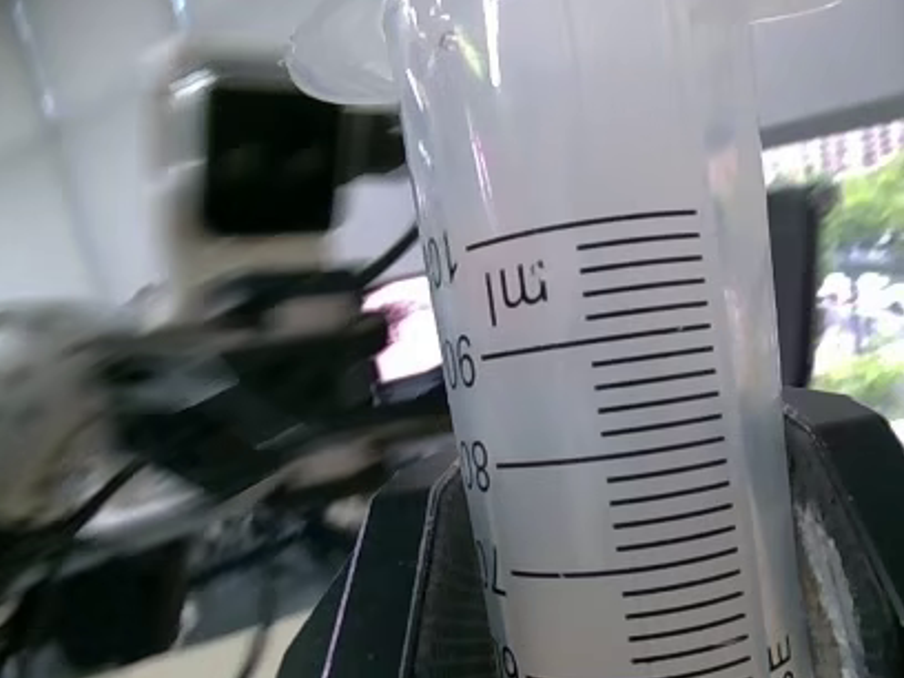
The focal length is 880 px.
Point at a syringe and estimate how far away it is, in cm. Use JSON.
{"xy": [570, 21], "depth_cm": 7.5}
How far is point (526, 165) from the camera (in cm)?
7.6
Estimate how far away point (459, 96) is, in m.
0.08
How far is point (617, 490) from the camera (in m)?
0.08
